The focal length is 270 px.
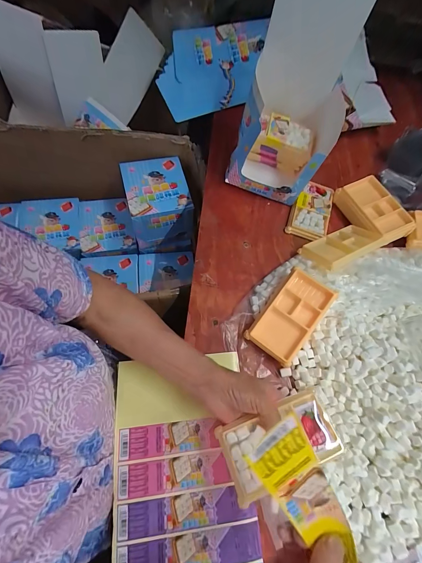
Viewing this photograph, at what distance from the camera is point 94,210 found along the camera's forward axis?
0.756 metres

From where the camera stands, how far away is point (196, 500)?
328mm

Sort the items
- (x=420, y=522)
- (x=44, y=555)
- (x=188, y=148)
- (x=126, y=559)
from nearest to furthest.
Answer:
(x=44, y=555)
(x=126, y=559)
(x=420, y=522)
(x=188, y=148)

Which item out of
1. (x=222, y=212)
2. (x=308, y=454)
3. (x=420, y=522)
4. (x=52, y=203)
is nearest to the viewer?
(x=308, y=454)

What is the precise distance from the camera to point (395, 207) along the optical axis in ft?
1.662

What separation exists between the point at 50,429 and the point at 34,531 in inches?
3.00

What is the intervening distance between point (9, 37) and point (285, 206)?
0.858 m

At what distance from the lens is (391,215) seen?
1.651 feet

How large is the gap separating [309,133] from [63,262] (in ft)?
1.663

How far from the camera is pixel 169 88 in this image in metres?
0.702

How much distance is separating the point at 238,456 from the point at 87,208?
0.713 m

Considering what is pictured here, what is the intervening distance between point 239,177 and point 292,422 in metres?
0.459

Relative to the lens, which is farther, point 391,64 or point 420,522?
point 391,64

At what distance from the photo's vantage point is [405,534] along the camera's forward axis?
1.077 feet

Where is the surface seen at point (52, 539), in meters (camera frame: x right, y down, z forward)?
(-0.128, 0.210, 0.217)

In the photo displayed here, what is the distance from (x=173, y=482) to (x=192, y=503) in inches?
1.34

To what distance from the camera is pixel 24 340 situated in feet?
0.676

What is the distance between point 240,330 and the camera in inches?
16.86

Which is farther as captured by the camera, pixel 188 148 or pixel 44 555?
pixel 188 148

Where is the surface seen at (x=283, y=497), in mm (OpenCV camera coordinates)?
(49, 146, 178)

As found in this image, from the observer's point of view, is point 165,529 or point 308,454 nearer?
point 308,454

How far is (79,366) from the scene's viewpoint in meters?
0.261

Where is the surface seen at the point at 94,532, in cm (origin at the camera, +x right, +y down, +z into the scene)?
(-13.7, 29.3, 31.2)
